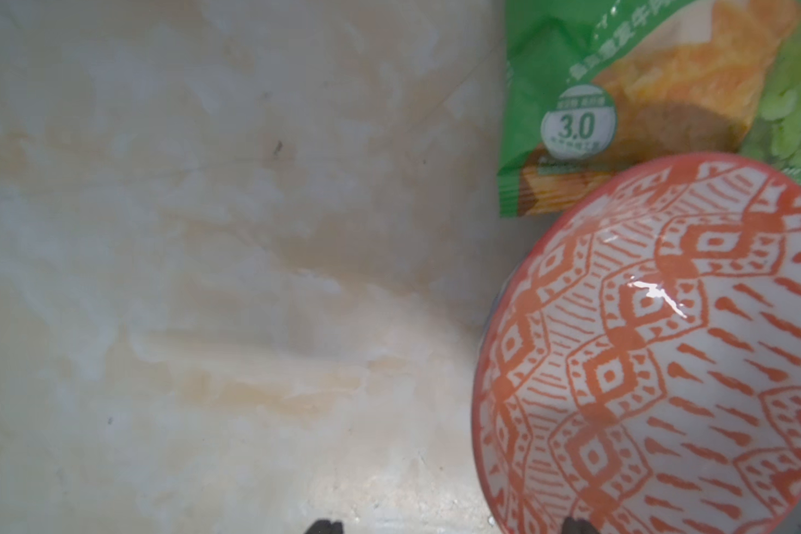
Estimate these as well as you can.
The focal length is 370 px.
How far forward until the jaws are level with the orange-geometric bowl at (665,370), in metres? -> 0.053
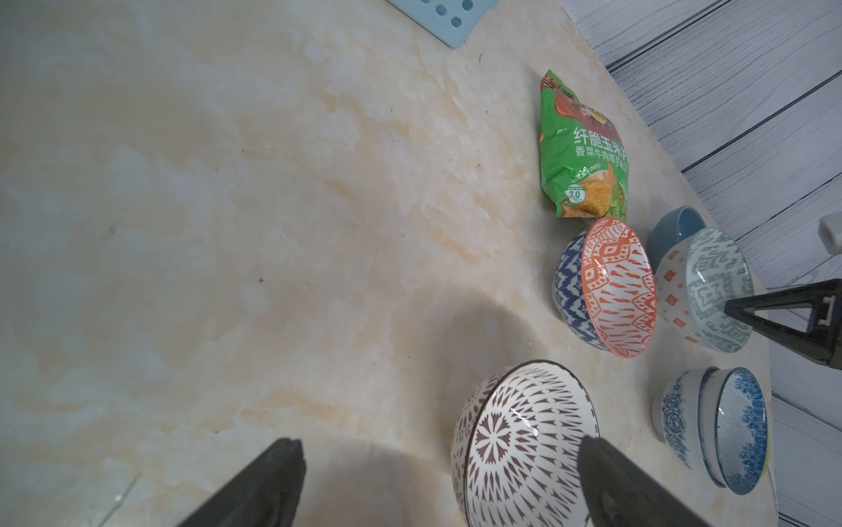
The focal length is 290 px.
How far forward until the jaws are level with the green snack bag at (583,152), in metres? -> 0.240
